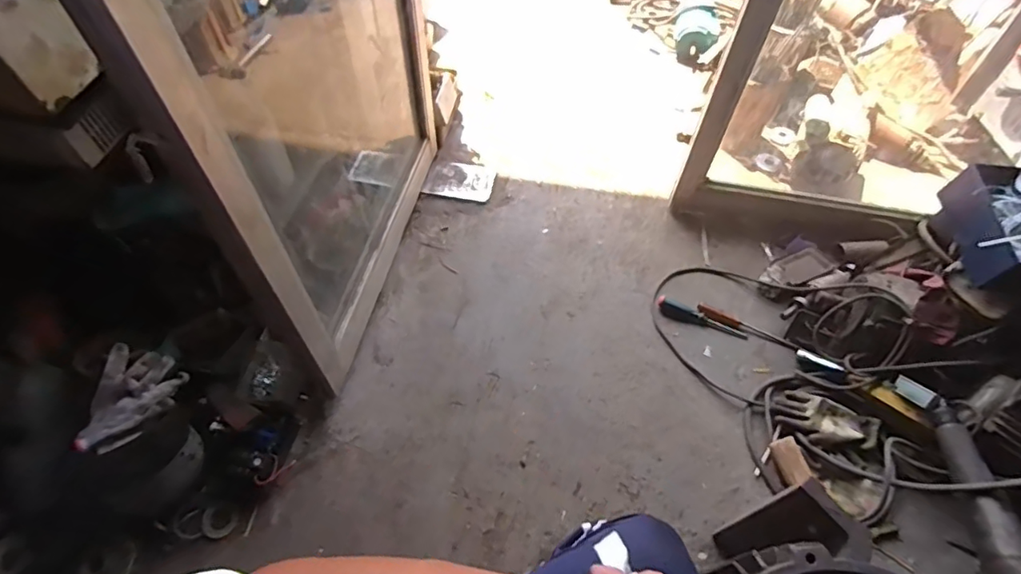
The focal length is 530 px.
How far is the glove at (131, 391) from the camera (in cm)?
89.6
